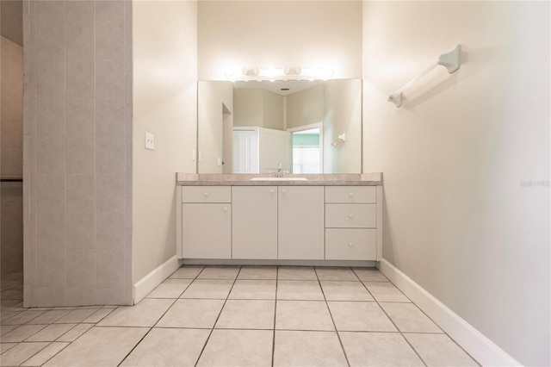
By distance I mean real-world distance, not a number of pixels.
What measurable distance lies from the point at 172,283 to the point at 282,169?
57.1 inches

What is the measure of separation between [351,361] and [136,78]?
183 centimetres

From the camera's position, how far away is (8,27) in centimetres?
209

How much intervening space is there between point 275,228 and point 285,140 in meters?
0.97

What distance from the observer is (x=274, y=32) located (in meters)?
2.65

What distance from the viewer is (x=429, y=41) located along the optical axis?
1416 millimetres

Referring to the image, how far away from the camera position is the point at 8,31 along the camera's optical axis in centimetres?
213

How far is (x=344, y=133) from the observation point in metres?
2.61

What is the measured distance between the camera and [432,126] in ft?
4.53

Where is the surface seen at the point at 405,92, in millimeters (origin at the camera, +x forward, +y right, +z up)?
(1689, 847, 594)

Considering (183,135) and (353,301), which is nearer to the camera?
(353,301)

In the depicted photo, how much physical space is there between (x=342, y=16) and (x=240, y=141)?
64.1 inches

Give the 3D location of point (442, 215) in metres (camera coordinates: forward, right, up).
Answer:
(1.30, 0.84, -0.16)

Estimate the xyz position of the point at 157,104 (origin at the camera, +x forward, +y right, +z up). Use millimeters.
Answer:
(1802, -826, 549)

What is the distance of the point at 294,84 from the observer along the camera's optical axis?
2.69 m

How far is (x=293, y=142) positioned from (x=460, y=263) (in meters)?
1.85

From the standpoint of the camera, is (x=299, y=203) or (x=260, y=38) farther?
(x=260, y=38)

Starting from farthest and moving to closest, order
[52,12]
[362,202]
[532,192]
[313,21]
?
[313,21], [362,202], [52,12], [532,192]

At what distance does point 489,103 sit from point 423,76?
17.5 inches

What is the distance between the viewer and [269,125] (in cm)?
272

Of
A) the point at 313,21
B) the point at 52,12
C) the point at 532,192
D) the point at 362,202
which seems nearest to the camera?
the point at 532,192

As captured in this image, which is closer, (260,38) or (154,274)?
(154,274)

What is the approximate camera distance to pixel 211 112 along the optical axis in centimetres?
269
